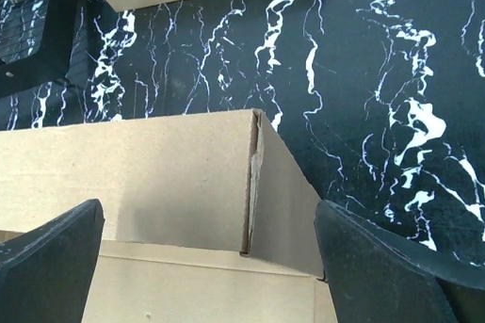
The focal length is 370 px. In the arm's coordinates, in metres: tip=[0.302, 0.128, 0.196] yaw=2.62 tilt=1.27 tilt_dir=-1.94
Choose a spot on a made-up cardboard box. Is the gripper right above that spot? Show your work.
Made-up cardboard box: pixel (209, 293)
Where the gripper would land: (207, 209)
Offset right in the image ≈ -0.085 m
Offset up in the image ≈ -0.028 m
Image right, in the arm's axes = (cos(yaw), sin(yaw)) = (cos(2.62), sin(2.62)) = (-0.867, 0.498)
Image up, in the arm's axes = (-sin(yaw), cos(yaw)) = (-0.498, -0.867)
Move = offset right × image right + offset up × image up = -0.085 × (-0.867, 0.498) + (-0.028) × (-0.498, -0.867) = (0.088, -0.018) m
New position = tip + move = (0.302, 0.128) + (0.088, -0.018) = (0.390, 0.110) m
Distance to move = √(0.088² + (-0.018)²) = 0.090 m
Lined up (within 0.02 m)? 0.090 ≥ 0.02, so no
